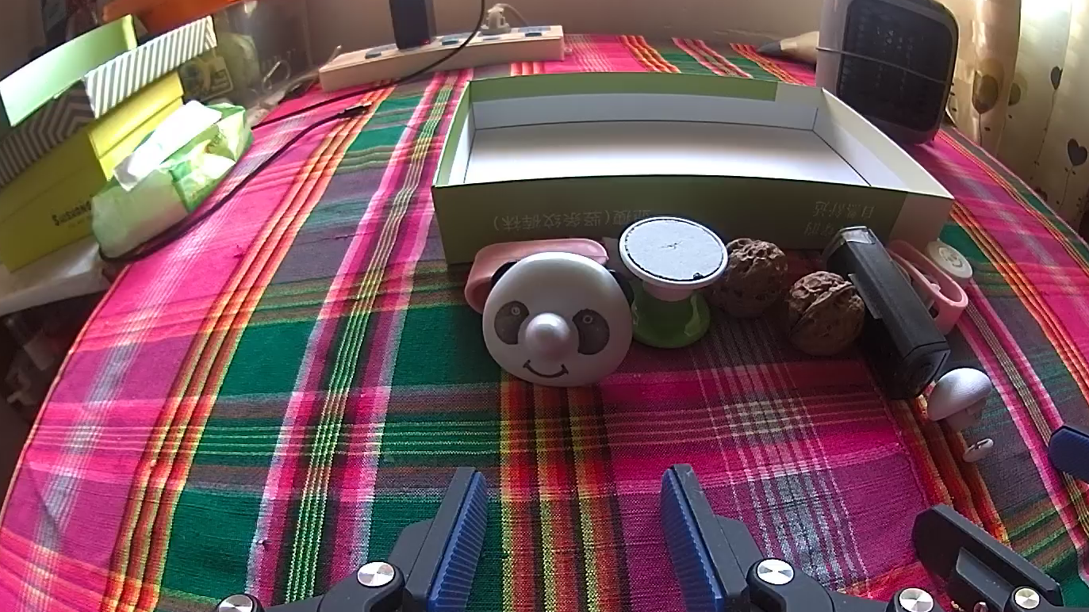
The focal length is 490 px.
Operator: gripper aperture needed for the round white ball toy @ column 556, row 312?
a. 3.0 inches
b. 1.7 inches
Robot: b. 1.7 inches
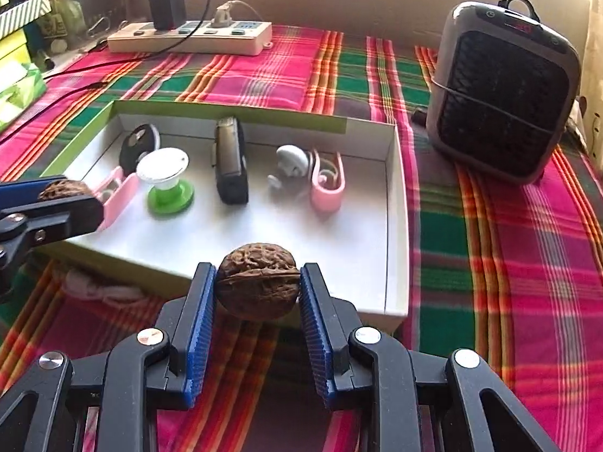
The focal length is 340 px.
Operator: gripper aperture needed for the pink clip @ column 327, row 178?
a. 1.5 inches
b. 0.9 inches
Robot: b. 0.9 inches
